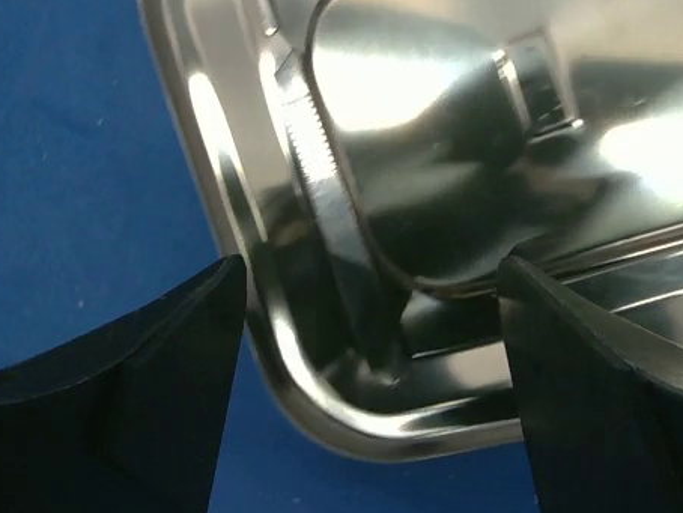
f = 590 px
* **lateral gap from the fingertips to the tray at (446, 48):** 0.019 meters right
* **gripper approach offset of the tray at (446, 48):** 0.041 meters
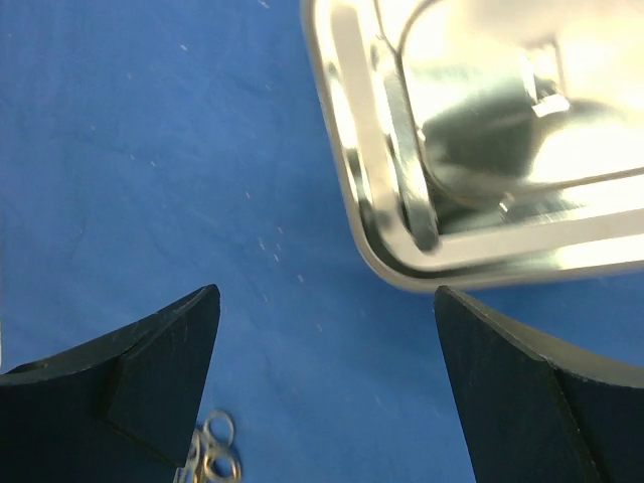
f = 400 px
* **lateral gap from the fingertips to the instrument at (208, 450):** 0.086 meters left
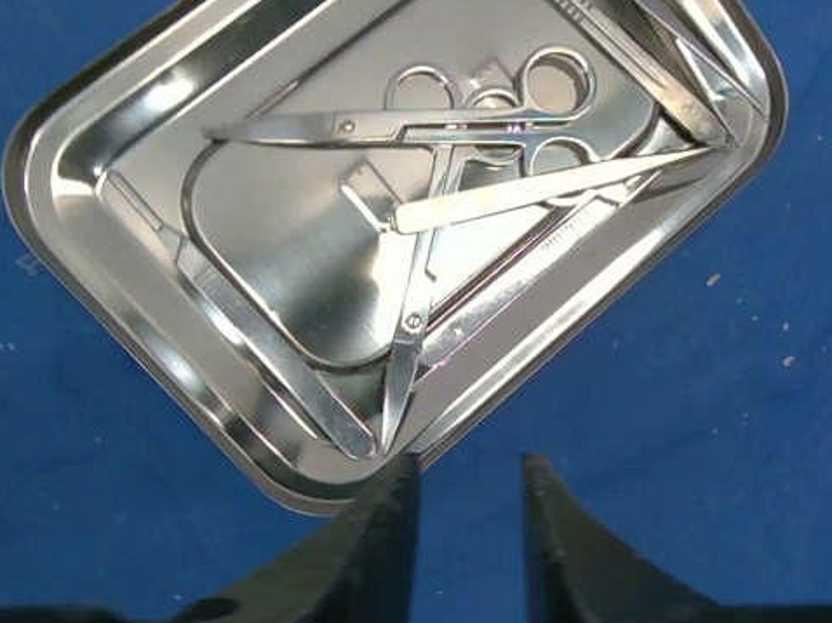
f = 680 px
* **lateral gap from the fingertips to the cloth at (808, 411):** 0.132 meters right
